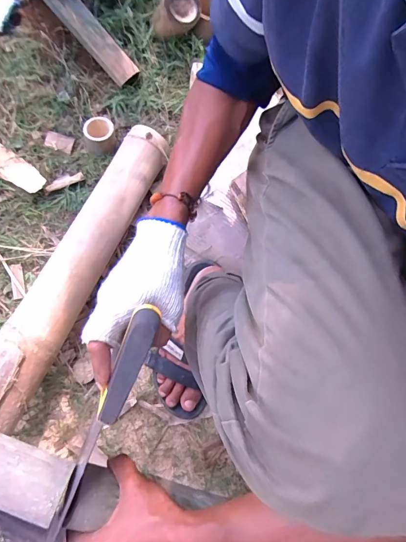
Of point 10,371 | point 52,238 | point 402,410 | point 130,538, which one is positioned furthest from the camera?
point 52,238

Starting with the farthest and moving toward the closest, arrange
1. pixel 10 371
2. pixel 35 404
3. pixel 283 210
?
1. pixel 35 404
2. pixel 10 371
3. pixel 283 210

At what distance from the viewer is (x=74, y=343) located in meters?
0.634

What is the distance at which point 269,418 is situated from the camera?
0.717 ft

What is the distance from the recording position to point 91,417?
0.625m

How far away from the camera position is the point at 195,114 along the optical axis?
38.9 centimetres

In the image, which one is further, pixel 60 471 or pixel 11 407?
pixel 11 407

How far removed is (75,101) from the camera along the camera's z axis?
712 mm

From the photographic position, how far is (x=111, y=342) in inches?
12.97

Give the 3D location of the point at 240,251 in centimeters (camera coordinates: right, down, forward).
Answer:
(6.3, -3.7, 62.9)

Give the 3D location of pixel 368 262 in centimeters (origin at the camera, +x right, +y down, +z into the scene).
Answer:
(11.6, -0.7, 26.3)

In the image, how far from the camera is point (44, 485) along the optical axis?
0.384 m

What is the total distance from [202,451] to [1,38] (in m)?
0.882

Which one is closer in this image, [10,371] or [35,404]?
[10,371]

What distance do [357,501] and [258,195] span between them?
0.259 meters

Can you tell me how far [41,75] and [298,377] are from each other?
0.776 metres

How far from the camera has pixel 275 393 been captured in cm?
22.1

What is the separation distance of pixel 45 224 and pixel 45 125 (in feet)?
0.693

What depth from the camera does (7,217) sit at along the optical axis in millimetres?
664

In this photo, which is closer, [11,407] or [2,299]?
[11,407]

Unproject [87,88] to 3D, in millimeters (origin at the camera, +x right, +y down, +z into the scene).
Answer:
(-247, -390, 719)

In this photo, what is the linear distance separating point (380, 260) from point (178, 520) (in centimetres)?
32.0

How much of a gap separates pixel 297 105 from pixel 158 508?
0.414 meters
